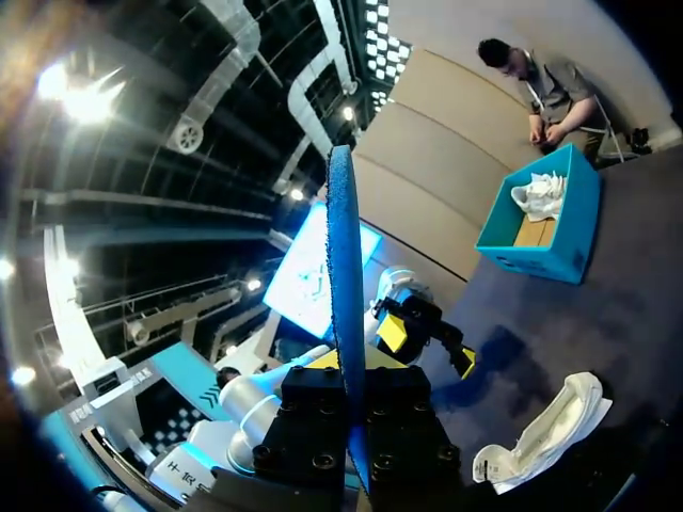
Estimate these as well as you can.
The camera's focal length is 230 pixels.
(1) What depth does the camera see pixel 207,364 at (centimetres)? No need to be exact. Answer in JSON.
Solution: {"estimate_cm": 217}
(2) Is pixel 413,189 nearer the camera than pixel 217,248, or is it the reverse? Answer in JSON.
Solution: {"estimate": "pixel 413,189"}
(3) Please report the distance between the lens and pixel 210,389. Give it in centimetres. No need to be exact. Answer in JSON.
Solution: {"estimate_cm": 186}
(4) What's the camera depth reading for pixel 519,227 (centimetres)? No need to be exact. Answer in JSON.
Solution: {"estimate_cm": 65}
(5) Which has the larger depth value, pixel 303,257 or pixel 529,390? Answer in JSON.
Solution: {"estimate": "pixel 303,257"}
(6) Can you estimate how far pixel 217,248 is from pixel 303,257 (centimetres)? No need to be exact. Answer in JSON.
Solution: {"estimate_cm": 408}
